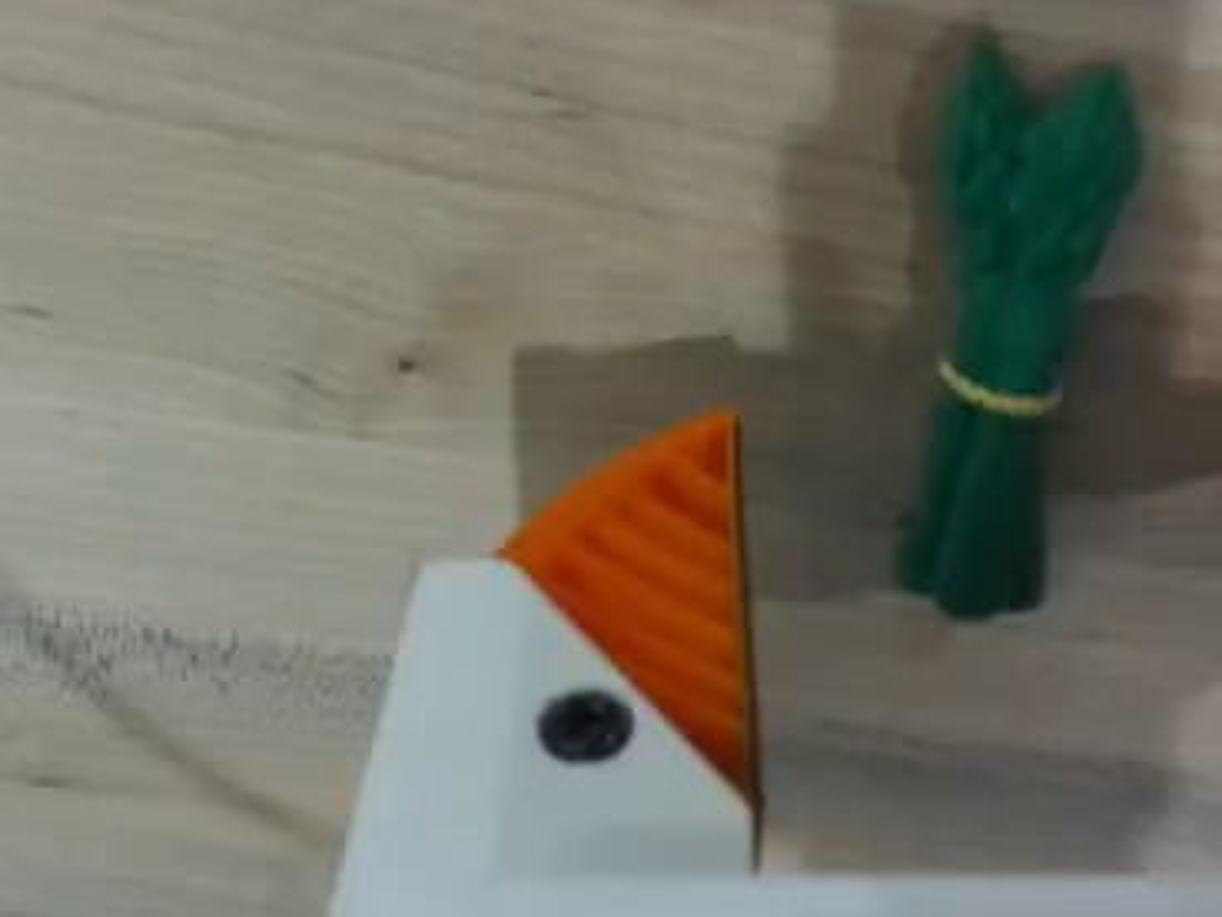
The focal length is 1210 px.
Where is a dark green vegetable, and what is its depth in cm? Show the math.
Location: (1017, 323)
Endpoints: (935, 603), (1051, 94)
Size in the image = √((1051 - 935)² + (603 - 94)²) = 522 px
True size ≈ 6.8 cm
Depth = focal length × true size / size in the image = 1210 × 6.8 / 522 = 15.8 cm
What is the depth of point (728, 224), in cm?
15.5
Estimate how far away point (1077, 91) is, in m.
0.141
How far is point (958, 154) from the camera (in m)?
0.145
